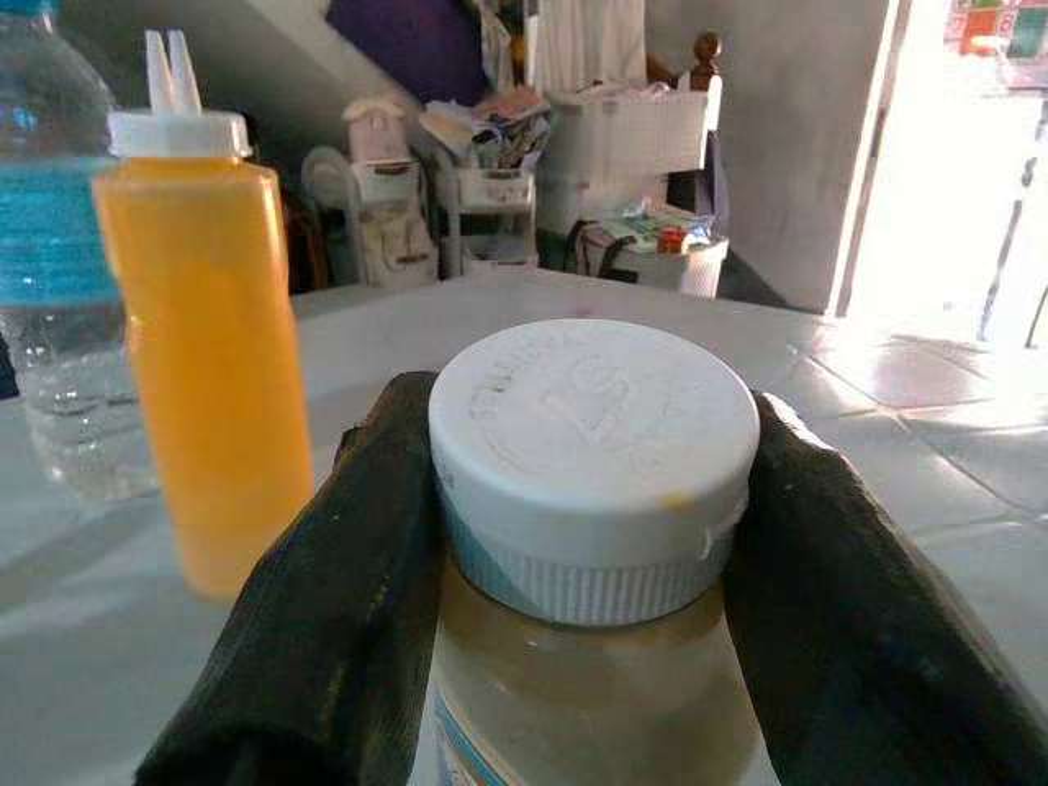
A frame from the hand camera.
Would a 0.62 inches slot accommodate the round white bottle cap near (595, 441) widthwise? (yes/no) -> no
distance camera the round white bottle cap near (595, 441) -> 2.7 inches
